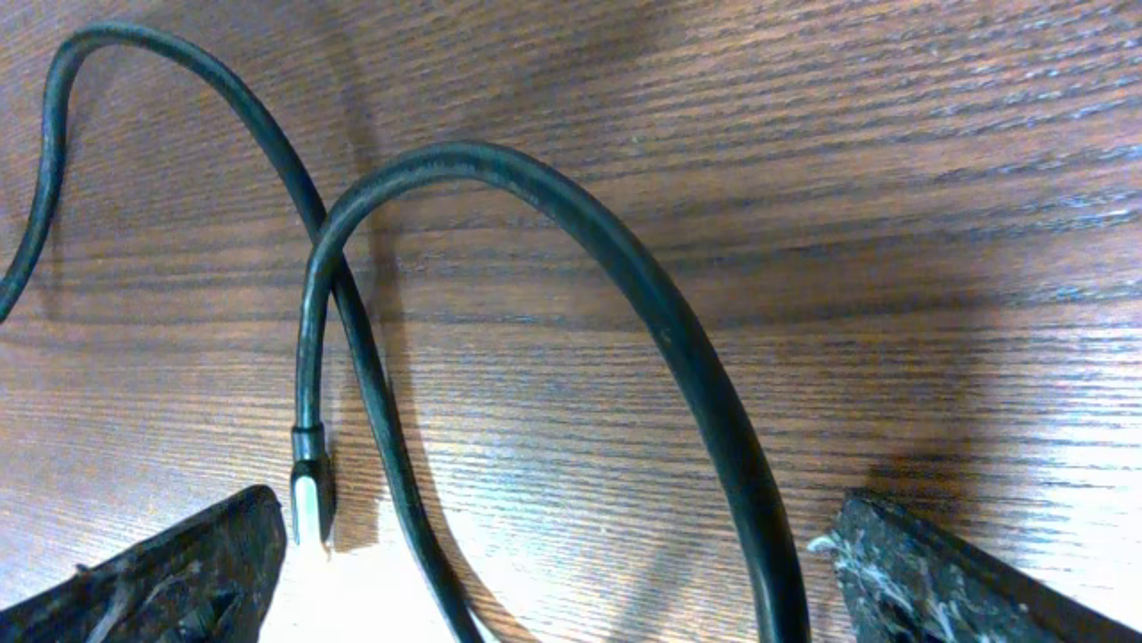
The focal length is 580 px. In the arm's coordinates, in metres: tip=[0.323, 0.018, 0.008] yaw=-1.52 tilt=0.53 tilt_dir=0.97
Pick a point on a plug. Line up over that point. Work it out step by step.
Plug: at (311, 479)
Going straight down, the gripper lands at: (616, 480)
Gap right in the image ≈ -0.082 m
Gap up in the image ≈ -0.013 m
Image right, in the arm's axes = (cos(yaw), sin(yaw)) = (cos(-1.52), sin(-1.52)) = (0.051, -0.999)
Image up, in the arm's axes = (-sin(yaw), cos(yaw)) = (0.999, 0.051)
Move = gap right × image right + gap up × image up = -0.082 × (0.051, -0.999) + (-0.013) × (0.999, 0.051) = (-0.017, 0.081) m
Target = tip + move = (0.323, 0.018) + (-0.017, 0.081) = (0.306, 0.099) m
Length of the move = √((-0.017)² + 0.081²) = 0.083 m
Lined up already (within 0.02 m)? 0.083 ≥ 0.02, so no
